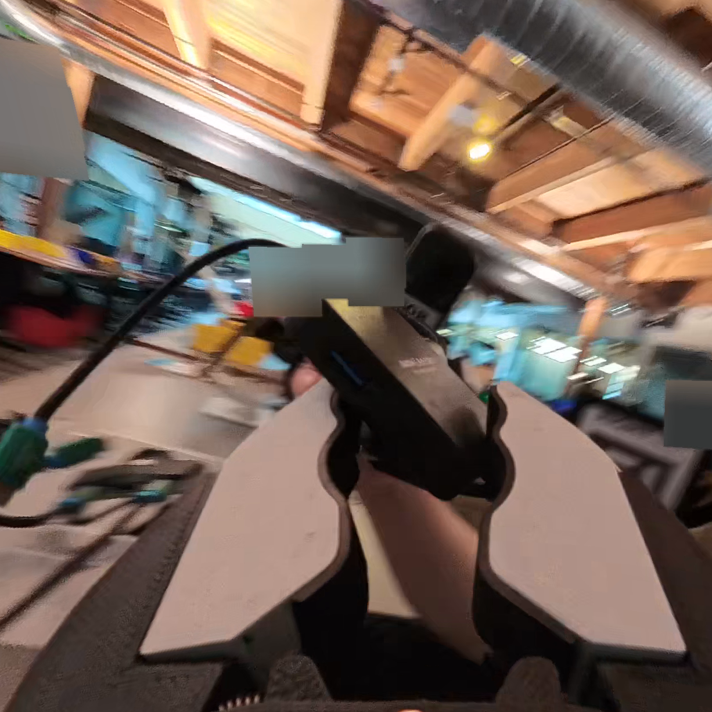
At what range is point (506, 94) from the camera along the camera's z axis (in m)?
3.362

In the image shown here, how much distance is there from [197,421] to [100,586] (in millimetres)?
1114

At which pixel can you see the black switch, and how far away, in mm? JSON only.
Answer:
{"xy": [399, 388], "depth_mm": 108}

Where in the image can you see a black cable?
(118, 337)

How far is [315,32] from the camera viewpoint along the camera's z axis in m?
4.857

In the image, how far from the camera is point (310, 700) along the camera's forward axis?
5.2 cm

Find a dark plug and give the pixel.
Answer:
(275, 334)

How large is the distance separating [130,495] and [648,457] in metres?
0.774

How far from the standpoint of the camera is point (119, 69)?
5.678 metres

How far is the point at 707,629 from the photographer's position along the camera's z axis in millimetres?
53

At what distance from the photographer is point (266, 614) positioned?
6.5 centimetres

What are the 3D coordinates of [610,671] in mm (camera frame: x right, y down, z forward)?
(33, 41, 51)

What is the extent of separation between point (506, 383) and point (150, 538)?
8.5 centimetres

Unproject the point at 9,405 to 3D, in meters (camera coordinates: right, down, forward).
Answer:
(-0.572, 0.100, 0.894)

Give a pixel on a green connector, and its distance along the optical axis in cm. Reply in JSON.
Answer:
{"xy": [13, 461], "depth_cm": 18.4}

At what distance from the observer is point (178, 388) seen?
55.46 inches

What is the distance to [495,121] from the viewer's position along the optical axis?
16.322 ft
